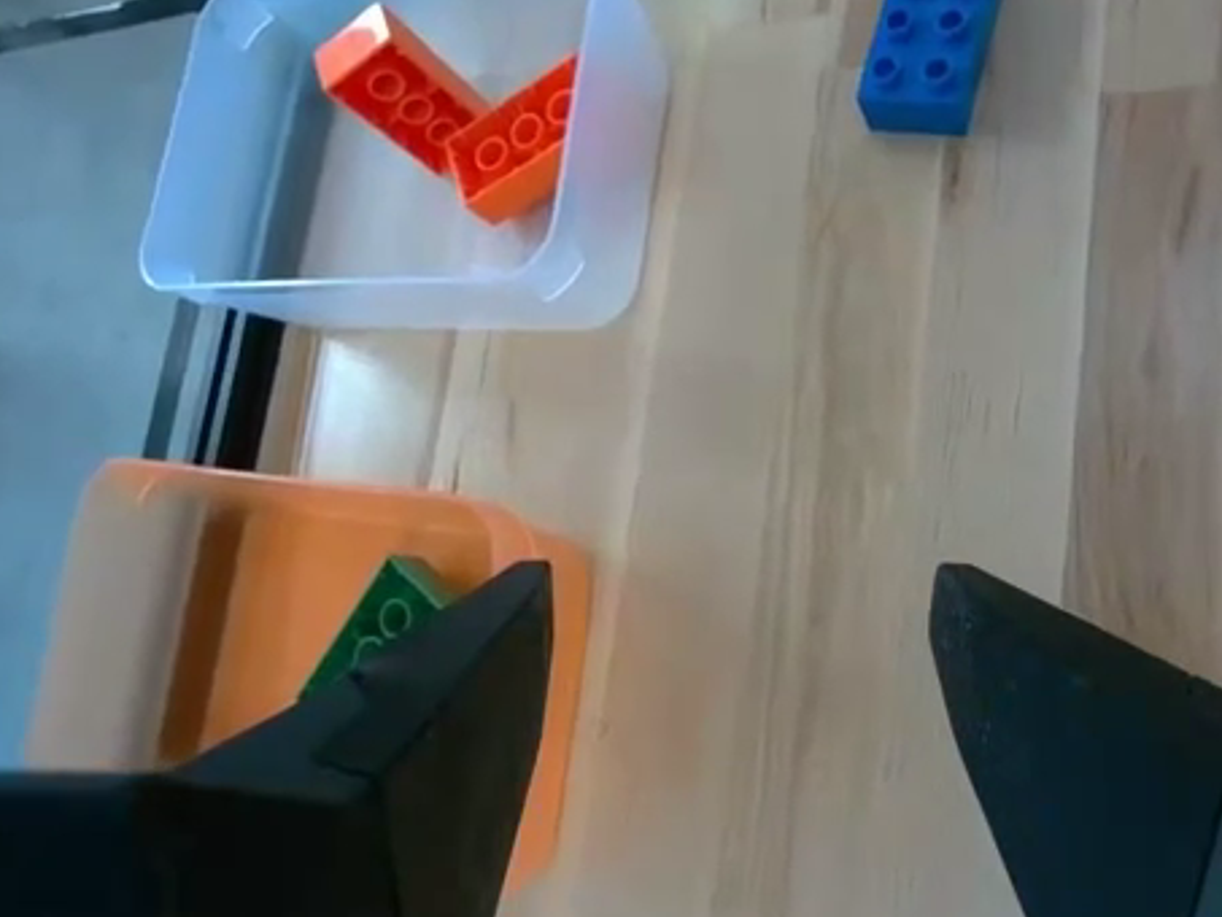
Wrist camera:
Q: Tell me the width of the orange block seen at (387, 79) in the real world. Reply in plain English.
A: Somewhere near 3.5 centimetres.
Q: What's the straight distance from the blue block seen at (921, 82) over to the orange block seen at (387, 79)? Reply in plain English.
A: Around 18.4 centimetres, point to point.
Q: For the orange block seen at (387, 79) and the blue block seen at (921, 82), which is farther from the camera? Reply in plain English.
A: That would be the orange block.
